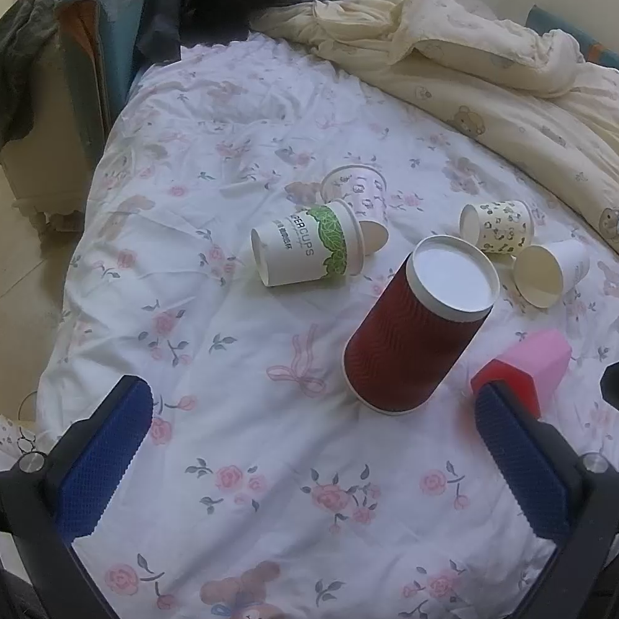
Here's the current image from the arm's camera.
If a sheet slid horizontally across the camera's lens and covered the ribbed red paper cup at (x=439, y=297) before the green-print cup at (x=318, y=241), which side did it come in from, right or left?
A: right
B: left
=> A: right
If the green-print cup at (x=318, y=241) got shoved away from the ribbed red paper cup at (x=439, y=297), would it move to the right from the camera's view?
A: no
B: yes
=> A: no
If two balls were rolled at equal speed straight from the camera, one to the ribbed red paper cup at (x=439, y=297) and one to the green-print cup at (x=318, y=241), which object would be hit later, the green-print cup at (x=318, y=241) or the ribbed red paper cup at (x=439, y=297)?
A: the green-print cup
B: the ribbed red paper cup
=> A: the green-print cup
